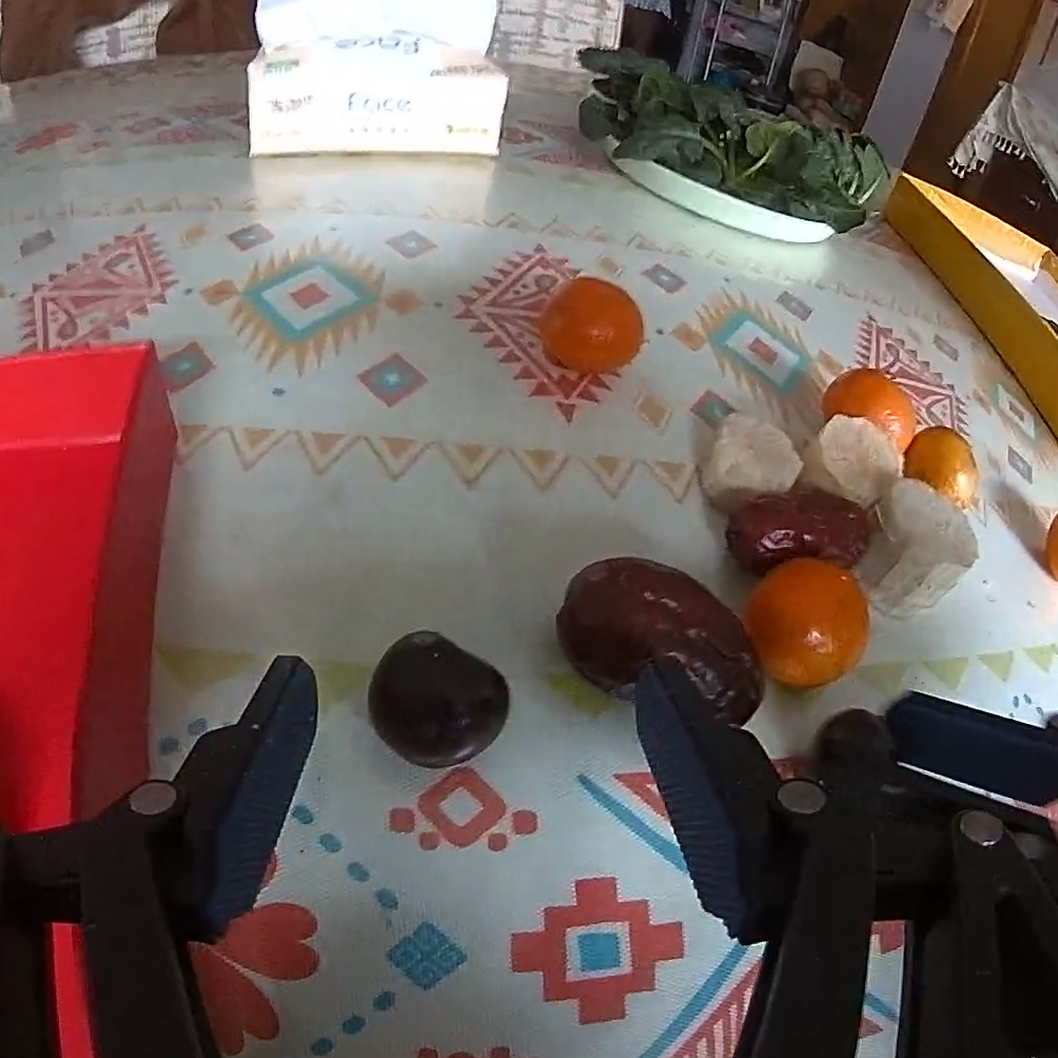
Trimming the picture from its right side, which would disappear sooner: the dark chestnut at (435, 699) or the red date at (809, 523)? the red date
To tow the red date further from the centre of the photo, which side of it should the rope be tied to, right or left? right
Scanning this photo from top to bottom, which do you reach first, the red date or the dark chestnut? the red date
